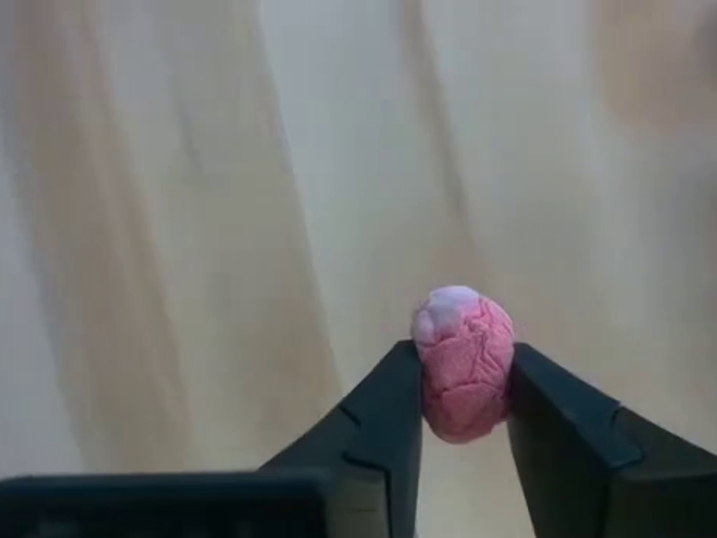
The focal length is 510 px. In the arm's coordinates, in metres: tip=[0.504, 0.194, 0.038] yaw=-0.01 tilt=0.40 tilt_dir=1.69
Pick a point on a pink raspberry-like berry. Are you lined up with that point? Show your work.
Pink raspberry-like berry: pixel (462, 365)
Going straight down, the gripper lands at: (475, 362)
Offset right in the picture ≈ -0.003 m
Offset up in the picture ≈ 0.001 m
Picture right, in the arm's axes = (cos(yaw), sin(yaw)) = (cos(-0.01), sin(-0.01)) = (1.000, -0.010)
Picture up, in the arm's axes = (-sin(yaw), cos(yaw)) = (0.010, 1.000)
Move = offset right · picture right + offset up · picture up = -0.003 · (1.000, -0.010) + 0.001 · (0.010, 1.000) = (-0.003, 0.001) m
New position = tip + move = (0.504, 0.194) + (-0.003, 0.001) = (0.501, 0.195) m
Distance to move = √((-0.003)² + 0.001²) = 0.003 m
Lined up (within 0.02 m)? 0.003 < 0.02, so yes
